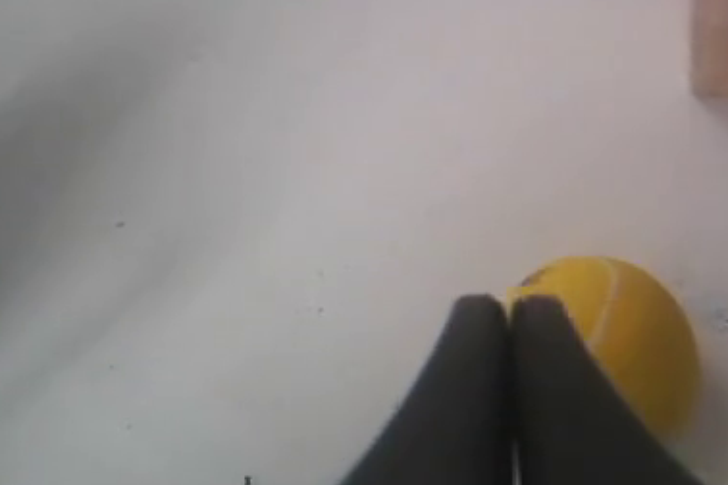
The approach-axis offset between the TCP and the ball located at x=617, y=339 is 12.7 cm.
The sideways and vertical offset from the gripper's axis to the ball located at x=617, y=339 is 3.7 cm right and 6.8 cm down.
